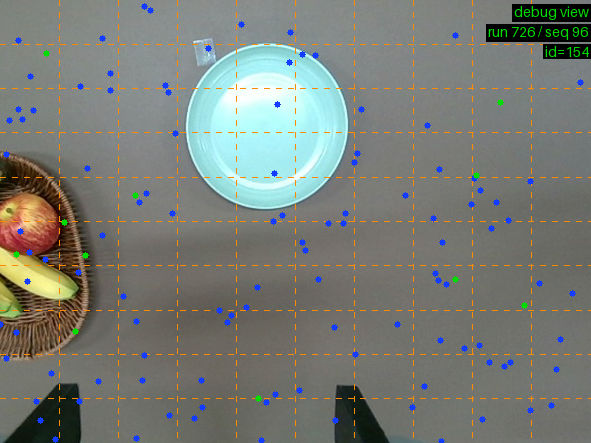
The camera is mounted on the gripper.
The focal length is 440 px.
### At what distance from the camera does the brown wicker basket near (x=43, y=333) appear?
~59.1 cm

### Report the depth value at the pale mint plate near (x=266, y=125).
~54.6 cm

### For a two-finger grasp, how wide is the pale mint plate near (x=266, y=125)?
~20.0 cm

